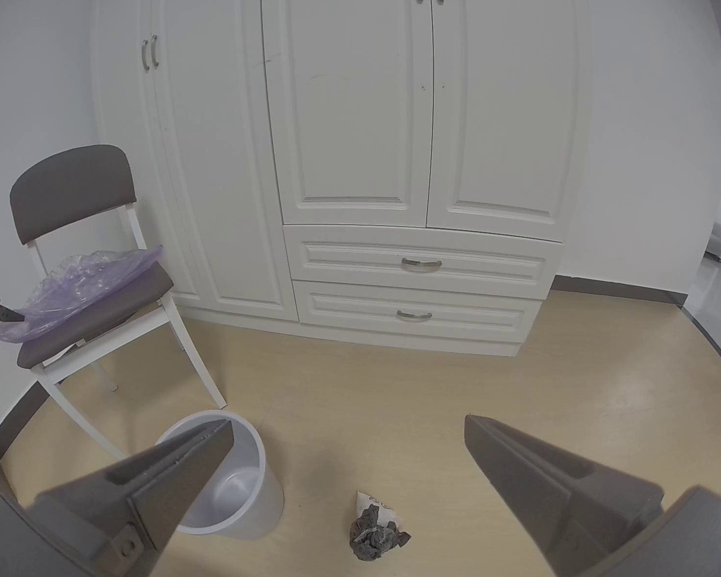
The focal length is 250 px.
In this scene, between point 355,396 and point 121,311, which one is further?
point 355,396

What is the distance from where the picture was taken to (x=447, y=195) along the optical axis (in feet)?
1.944

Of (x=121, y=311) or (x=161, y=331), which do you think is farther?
(x=161, y=331)

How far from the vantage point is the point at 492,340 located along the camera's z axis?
0.792 metres

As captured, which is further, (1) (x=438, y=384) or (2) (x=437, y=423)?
(1) (x=438, y=384)

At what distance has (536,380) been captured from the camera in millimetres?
735

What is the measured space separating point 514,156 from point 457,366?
2.129 ft

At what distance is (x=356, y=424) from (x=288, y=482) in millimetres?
234

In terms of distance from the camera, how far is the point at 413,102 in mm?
492

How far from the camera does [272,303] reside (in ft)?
2.866

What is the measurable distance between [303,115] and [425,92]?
291 mm

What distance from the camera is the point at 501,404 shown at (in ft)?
2.197

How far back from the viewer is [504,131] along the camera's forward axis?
48.8cm

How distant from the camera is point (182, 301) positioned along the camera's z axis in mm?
964

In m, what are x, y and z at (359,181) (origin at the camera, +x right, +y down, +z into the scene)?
(0.000, -0.269, 0.609)

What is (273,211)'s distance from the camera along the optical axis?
2.244ft

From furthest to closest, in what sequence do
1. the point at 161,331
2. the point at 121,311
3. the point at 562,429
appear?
the point at 161,331 > the point at 562,429 > the point at 121,311

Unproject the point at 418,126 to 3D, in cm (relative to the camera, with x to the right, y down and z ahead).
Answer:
(13.7, -37.1, 52.0)

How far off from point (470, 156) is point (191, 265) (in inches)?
38.61

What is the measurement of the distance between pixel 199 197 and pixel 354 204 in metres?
0.504

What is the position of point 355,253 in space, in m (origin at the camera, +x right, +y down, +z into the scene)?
(-0.013, -0.100, 0.709)

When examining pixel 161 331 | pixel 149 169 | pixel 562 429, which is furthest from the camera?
pixel 161 331

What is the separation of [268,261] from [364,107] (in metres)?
0.524
